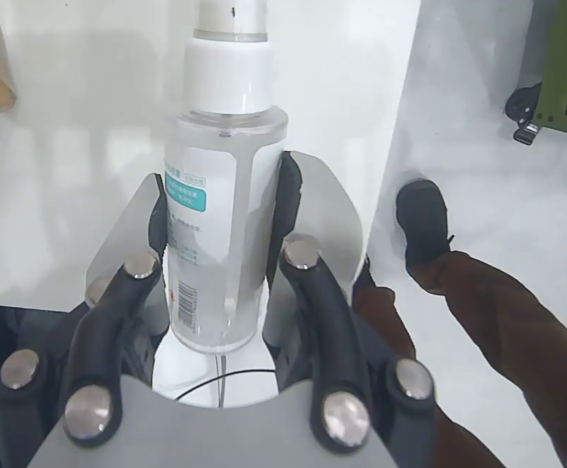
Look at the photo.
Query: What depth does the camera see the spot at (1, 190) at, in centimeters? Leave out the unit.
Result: 14.6
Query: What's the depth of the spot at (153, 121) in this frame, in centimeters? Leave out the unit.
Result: 13.9
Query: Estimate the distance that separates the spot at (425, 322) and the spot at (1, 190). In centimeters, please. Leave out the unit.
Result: 110.1
